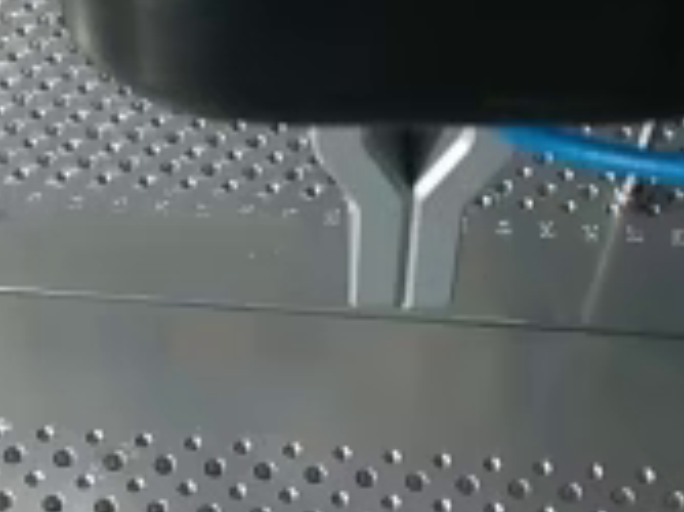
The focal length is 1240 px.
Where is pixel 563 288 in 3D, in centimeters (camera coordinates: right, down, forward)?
(9.8, 1.4, 55.6)

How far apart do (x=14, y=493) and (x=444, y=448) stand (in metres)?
0.17

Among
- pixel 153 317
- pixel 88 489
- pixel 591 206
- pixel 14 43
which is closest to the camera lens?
pixel 88 489

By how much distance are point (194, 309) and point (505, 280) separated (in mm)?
139

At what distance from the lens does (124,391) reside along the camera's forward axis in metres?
0.51

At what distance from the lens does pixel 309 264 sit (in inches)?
21.99

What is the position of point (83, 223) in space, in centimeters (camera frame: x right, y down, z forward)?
(-11.9, -1.5, 56.8)

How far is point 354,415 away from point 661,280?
0.16 meters

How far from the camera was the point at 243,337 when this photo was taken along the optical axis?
53.2 cm

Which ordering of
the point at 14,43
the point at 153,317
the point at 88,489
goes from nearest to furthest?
the point at 88,489 < the point at 153,317 < the point at 14,43

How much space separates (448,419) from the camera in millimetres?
511

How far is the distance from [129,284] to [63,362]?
48 millimetres

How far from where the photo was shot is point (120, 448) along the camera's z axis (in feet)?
1.63

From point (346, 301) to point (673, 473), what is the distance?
15.3 centimetres

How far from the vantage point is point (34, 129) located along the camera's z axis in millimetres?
605

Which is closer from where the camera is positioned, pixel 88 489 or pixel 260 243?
pixel 88 489

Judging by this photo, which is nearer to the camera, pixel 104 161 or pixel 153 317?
pixel 153 317

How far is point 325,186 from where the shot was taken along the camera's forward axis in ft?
1.93

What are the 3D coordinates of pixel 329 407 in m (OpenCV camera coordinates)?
(-0.005, 0.062, 0.513)

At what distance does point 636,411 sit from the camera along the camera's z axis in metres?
0.52

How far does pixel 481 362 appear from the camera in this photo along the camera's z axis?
529mm

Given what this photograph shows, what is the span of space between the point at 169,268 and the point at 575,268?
0.598 ft

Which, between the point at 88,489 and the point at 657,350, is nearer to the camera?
the point at 88,489
